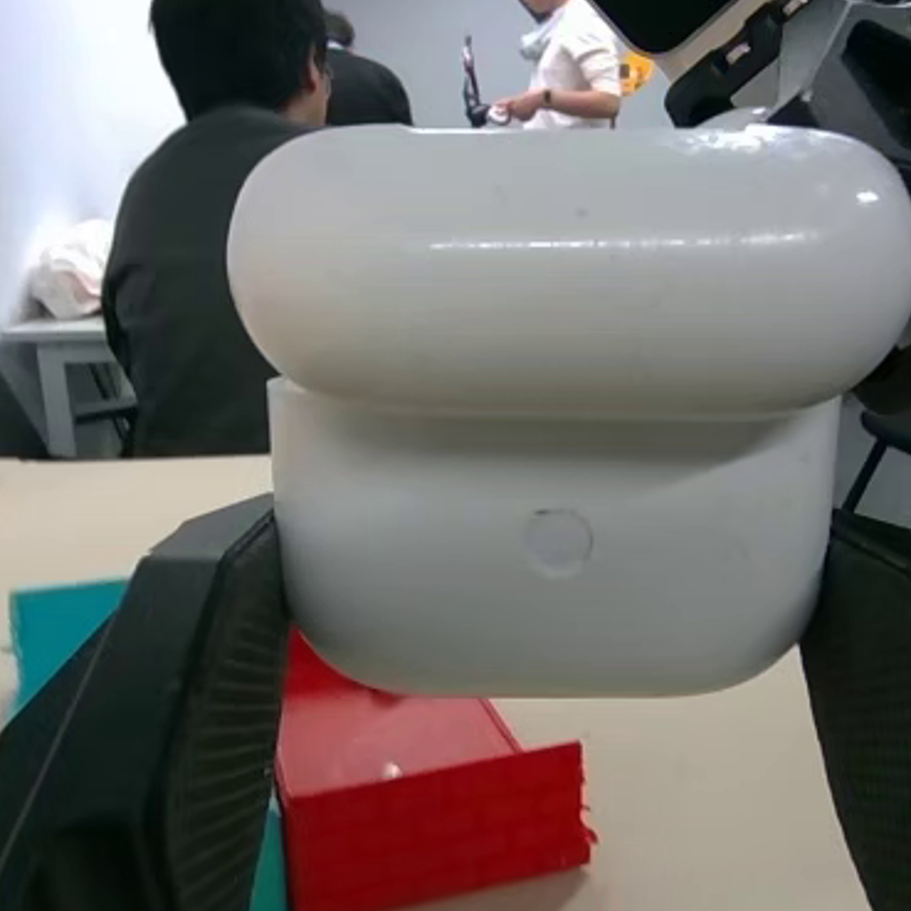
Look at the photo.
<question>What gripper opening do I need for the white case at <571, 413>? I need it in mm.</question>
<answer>50 millimeters</answer>
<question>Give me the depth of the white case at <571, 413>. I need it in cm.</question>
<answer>8 centimeters</answer>
